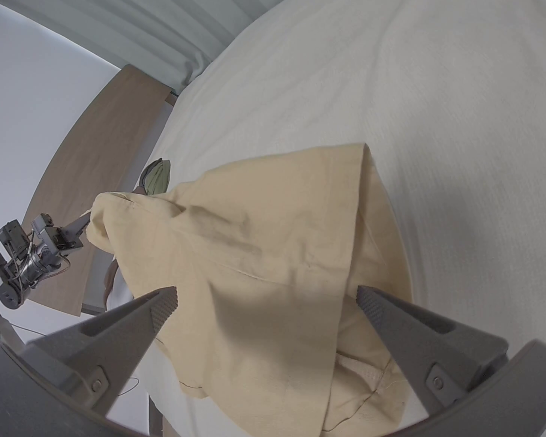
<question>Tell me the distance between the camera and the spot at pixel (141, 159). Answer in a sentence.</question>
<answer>The spot at pixel (141, 159) sits about 976 millimetres away.</answer>
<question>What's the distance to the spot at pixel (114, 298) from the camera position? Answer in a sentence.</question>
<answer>The spot at pixel (114, 298) sits about 411 millimetres away.</answer>
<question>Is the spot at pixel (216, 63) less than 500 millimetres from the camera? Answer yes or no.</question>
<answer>no</answer>
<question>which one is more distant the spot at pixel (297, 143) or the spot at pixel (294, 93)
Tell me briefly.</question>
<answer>Looks like the spot at pixel (294, 93).</answer>
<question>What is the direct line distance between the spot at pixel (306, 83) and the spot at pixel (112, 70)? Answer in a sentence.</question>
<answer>It's about 1577 millimetres.</answer>
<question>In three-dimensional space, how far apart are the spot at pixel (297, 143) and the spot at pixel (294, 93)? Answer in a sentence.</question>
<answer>I'd say 91 millimetres.</answer>
